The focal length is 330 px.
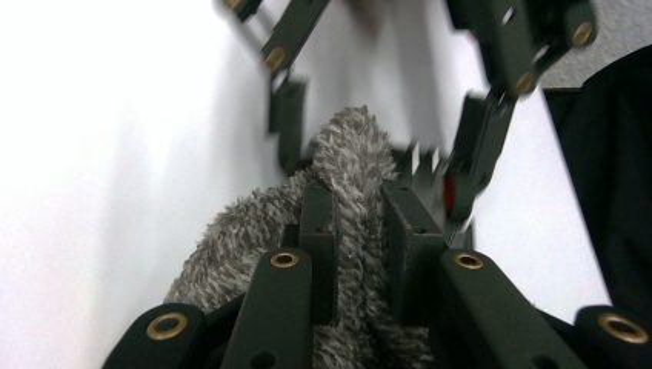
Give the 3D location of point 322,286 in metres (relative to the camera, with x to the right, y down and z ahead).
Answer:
(-0.001, 0.022, 0.072)

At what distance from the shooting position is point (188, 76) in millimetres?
170

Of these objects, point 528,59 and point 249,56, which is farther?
point 249,56

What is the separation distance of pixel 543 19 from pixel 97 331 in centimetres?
20.1

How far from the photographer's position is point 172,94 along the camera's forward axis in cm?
16.6

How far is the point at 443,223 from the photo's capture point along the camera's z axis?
12.3 cm

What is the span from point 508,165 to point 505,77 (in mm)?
67

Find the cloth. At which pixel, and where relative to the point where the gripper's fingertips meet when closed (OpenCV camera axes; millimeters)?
(229, 246), offset (-35, 9, -24)

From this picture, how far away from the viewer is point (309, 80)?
0.173 m

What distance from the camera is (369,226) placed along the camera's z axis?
8.3cm

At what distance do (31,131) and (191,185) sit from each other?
8.1 cm

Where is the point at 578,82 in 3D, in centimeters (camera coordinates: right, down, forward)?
(74.7, -30.3, 97.8)

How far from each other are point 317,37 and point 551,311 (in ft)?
0.575

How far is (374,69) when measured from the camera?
0.178 m

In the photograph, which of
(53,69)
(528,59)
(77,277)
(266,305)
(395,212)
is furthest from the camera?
(53,69)

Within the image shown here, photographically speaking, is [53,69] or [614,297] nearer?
[53,69]

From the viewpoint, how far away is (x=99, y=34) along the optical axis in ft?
0.570

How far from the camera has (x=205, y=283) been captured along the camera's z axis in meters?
0.087
